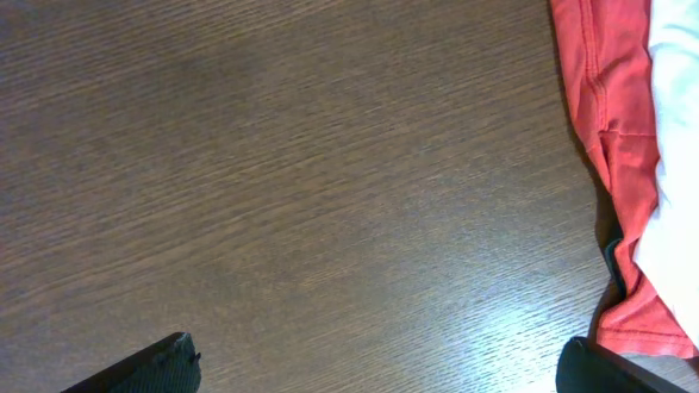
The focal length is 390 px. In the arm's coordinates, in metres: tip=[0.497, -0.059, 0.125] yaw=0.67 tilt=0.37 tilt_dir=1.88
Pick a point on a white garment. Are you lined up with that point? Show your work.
White garment: pixel (697, 254)
Going straight down, the gripper lands at: (347, 255)
Gap right in the image ≈ 0.211 m
Gap up in the image ≈ -0.001 m
Image right, in the arm's axes = (cos(yaw), sin(yaw)) = (cos(0.67), sin(0.67)) = (0.784, 0.621)
Image up, in the arm's axes = (-sin(yaw), cos(yaw)) = (-0.621, 0.784)
Move = gap right × image right + gap up × image up = 0.211 × (0.784, 0.621) + (-0.001) × (-0.621, 0.784) = (0.166, 0.130) m
Target = tip + move = (0.497, -0.059) + (0.166, 0.130) = (0.663, 0.071) m
Length of the move = √(0.166² + 0.130²) = 0.211 m
Lined up (within 0.02 m)? 0.211 ≥ 0.02, so no
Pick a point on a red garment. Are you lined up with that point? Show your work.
Red garment: pixel (601, 25)
Going straight down, the gripper lands at: (347, 255)
Gap right in the image ≈ 0.148 m
Gap up in the image ≈ 0.134 m
Image right, in the arm's axes = (cos(yaw), sin(yaw)) = (cos(0.67), sin(0.67)) = (0.784, 0.621)
Image up, in the arm's axes = (-sin(yaw), cos(yaw)) = (-0.621, 0.784)
Move = gap right × image right + gap up × image up = 0.148 × (0.784, 0.621) + 0.134 × (-0.621, 0.784) = (0.033, 0.197) m
Target = tip + move = (0.497, -0.059) + (0.033, 0.197) = (0.530, 0.138) m
Length of the move = √(0.033² + 0.197²) = 0.200 m
Lined up (within 0.02 m)? 0.200 ≥ 0.02, so no
